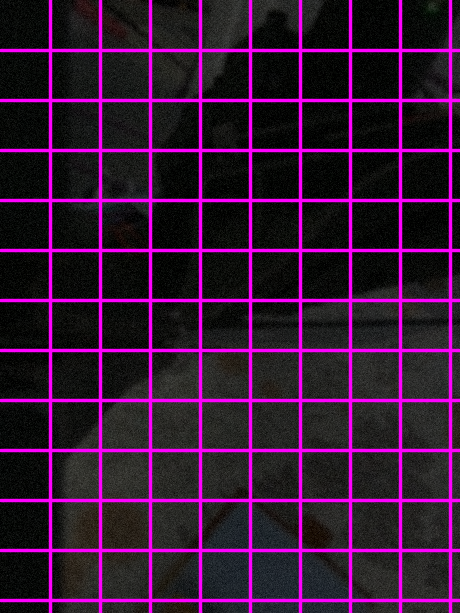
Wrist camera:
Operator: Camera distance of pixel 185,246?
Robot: 18.8 inches
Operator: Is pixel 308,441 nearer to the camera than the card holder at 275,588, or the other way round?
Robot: the card holder at 275,588
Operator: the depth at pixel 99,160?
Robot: 22.8 inches
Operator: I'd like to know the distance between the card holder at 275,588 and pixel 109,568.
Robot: 3.5 inches
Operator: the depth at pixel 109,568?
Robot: 11.3 inches
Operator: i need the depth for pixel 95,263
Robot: 3.6 inches
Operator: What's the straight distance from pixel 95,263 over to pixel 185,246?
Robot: 15.3 inches
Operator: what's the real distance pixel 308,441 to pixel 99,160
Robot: 13.7 inches
